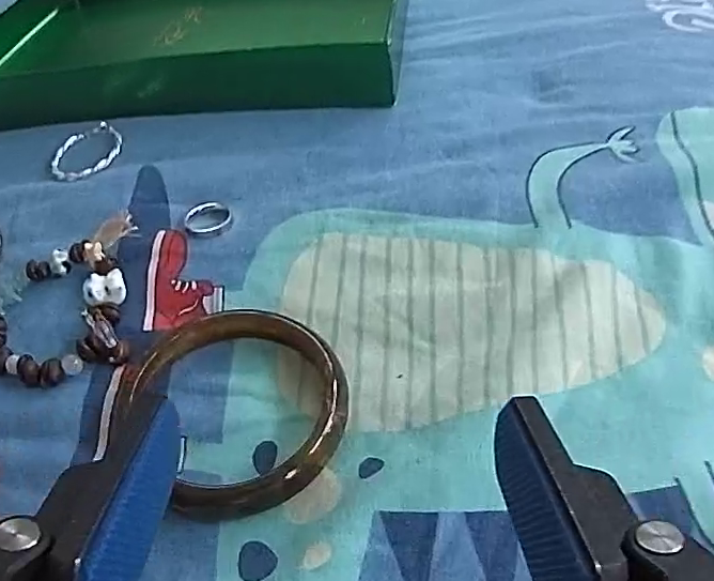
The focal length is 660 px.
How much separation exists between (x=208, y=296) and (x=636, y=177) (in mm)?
176

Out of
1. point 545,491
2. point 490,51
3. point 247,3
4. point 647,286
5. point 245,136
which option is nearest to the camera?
point 545,491

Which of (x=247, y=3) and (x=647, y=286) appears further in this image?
(x=247, y=3)

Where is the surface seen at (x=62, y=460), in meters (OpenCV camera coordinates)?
(-0.097, 0.058, 0.199)

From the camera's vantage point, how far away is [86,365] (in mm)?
226

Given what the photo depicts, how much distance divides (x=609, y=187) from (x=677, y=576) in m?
0.205

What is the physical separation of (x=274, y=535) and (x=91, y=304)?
11.8 centimetres

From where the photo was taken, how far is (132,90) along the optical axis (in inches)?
12.48

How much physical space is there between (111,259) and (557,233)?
0.173m

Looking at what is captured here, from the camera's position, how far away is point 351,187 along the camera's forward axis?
0.269 m

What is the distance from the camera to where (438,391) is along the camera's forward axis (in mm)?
204

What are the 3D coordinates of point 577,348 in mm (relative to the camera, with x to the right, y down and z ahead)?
(71, 19, 205)

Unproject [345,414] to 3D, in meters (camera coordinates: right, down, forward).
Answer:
(-0.003, 0.038, 0.201)

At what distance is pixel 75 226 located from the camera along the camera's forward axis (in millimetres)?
274

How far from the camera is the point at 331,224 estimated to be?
255 millimetres

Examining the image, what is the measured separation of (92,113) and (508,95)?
21.9 cm

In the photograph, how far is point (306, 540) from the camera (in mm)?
177

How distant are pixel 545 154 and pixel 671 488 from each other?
0.152 m

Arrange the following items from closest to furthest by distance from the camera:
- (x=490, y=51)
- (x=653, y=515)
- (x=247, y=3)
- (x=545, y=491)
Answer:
(x=545, y=491)
(x=653, y=515)
(x=490, y=51)
(x=247, y=3)

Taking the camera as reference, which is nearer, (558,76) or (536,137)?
(536,137)

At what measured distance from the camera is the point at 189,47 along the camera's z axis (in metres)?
0.377

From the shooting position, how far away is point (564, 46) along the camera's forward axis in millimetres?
331

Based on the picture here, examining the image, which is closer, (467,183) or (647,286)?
(647,286)
